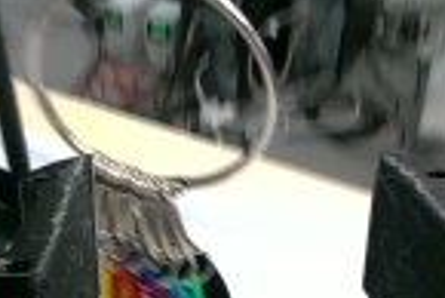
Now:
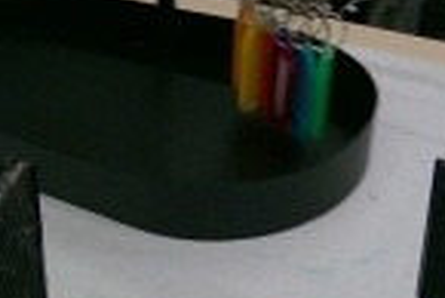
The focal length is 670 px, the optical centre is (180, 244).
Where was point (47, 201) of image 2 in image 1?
out of view
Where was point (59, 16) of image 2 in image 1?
out of view
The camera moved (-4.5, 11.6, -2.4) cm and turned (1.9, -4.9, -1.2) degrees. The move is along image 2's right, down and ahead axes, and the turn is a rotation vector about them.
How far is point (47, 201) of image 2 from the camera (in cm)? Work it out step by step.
Match in image 1: out of view, so can't triangulate
Depth ~ 31.4 cm
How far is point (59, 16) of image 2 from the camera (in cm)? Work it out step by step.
Match in image 1: out of view, so can't triangulate
Depth ~ 44.6 cm
